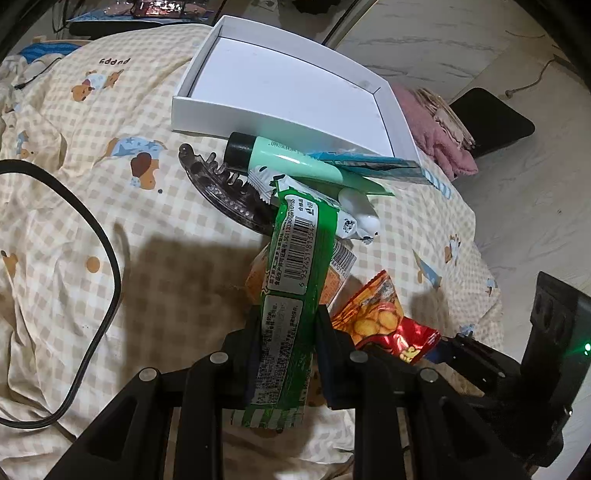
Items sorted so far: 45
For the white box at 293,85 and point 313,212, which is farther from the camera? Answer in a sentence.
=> When the white box at 293,85 and point 313,212 are compared by camera distance, the farther is the white box at 293,85.
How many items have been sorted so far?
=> 45 items
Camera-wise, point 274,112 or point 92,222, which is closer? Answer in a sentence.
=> Of point 274,112 and point 92,222, nearest the camera position is point 92,222.
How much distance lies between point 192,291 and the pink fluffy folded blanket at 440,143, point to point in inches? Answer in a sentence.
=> The actual distance between point 192,291 and the pink fluffy folded blanket at 440,143 is close to 27.6 inches.
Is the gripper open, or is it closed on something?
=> It is closed around a long packet.
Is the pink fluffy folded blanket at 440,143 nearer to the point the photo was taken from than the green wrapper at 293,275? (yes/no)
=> No
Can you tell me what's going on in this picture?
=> A black robotic gripper is holding a packet above a patterned cloth scattered with small items, including a tube, a hair claw clip and snack packaging, near an empty open box.
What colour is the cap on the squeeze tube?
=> Black
